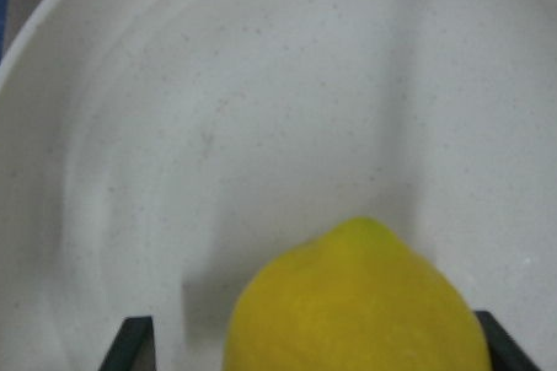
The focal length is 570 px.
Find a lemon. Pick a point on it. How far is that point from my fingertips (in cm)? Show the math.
Where the fingertips would meet: at (304, 332), depth ≈ 16.0 cm
Lemon: at (358, 324), depth ≈ 11.1 cm
Ahead = object depth - fingertip depth = 11.1 - 16.0 = -4.9 cm
Right of the fingertips ≈ 0.7 cm
Down from the fingertips ≈ -1.9 cm
Total distance = √(ahead² + right² + down²) = √((-4.9)² + 0.7² + (-1.9)²) = 5.3 cm
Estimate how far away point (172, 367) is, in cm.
16.1
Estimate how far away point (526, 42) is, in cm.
14.4
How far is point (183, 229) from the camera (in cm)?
15.5
